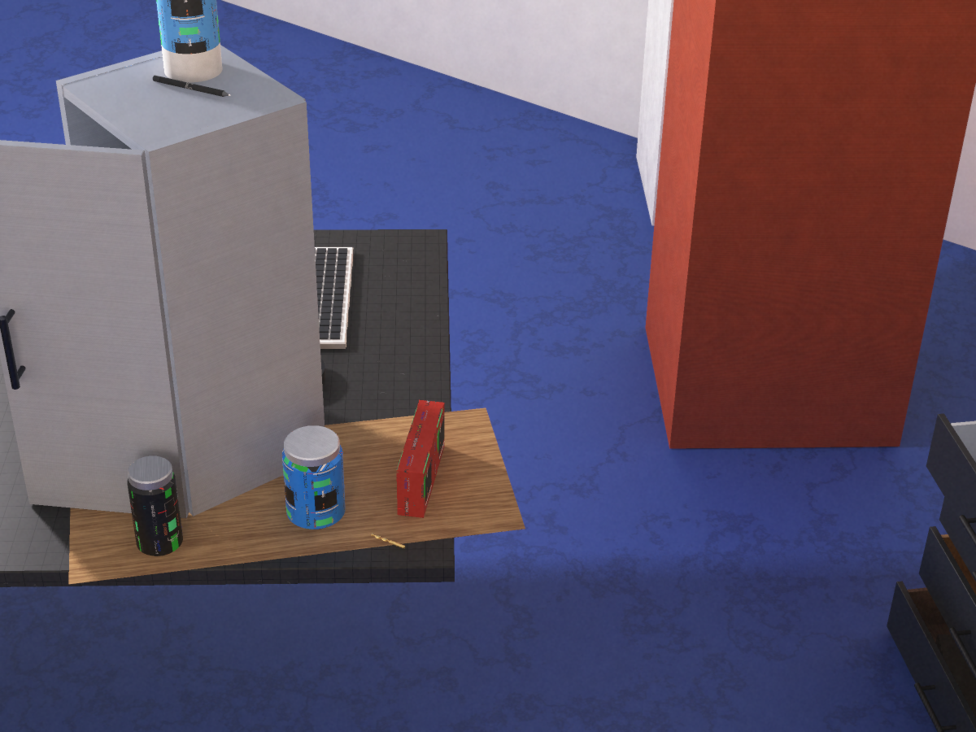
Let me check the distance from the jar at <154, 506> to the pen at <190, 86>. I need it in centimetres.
56 centimeters
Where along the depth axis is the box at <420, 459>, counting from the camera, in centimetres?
224 centimeters
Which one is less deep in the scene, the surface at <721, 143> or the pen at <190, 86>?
the pen at <190, 86>
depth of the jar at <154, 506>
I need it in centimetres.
213 centimeters
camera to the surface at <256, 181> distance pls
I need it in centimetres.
205 centimeters
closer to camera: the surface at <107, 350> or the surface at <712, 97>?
the surface at <107, 350>
